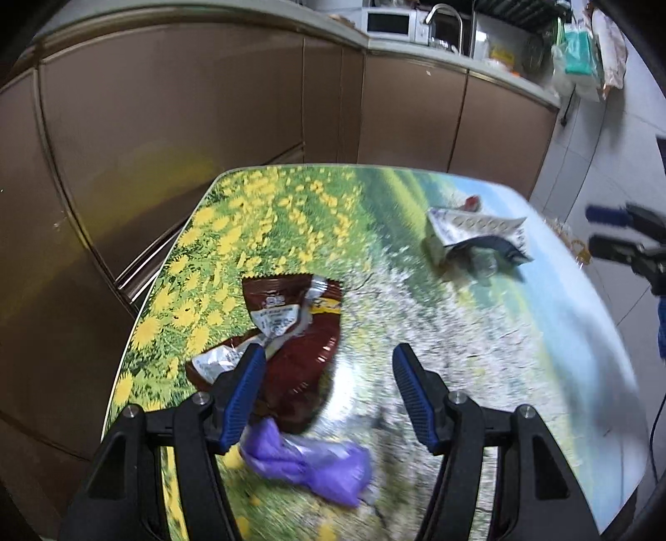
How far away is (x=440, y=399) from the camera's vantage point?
0.075m

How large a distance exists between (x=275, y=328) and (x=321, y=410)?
0.063m

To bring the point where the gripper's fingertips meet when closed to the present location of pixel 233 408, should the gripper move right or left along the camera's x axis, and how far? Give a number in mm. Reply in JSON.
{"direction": "left", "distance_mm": 32}

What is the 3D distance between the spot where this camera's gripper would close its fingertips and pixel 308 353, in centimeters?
1.3

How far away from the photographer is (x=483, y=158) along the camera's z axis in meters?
0.914

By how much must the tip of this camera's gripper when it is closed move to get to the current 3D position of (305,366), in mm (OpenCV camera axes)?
(-13, 11, -1)

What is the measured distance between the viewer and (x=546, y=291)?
222 millimetres

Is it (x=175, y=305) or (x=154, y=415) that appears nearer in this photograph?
(x=154, y=415)

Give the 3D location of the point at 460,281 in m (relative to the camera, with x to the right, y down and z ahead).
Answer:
(0.129, 0.001, 0.228)

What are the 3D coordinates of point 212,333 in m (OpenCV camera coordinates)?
(-0.092, 0.041, 0.183)

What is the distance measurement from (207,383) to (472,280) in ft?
0.809

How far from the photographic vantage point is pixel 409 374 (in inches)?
3.64

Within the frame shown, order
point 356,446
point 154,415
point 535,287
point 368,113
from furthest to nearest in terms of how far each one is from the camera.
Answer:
point 368,113, point 535,287, point 356,446, point 154,415

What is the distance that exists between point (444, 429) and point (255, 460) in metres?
0.086

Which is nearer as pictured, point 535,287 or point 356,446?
point 356,446

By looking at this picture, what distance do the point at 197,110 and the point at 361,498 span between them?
45.7 centimetres

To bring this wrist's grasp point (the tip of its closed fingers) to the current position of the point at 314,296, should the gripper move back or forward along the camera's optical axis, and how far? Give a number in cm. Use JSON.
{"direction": "forward", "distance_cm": 4.1}

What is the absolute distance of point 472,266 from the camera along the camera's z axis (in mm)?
233

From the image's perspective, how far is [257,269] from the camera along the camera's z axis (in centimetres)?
23.1

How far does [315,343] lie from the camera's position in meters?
0.139

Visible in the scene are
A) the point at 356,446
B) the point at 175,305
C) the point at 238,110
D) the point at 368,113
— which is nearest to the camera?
the point at 356,446

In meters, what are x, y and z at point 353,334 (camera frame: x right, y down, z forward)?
(0.018, 0.040, 0.187)

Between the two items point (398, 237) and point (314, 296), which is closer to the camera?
point (314, 296)

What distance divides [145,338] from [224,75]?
388 millimetres

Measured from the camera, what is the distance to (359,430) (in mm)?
139

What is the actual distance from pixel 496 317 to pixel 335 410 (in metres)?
0.166

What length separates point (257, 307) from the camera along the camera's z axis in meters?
0.162
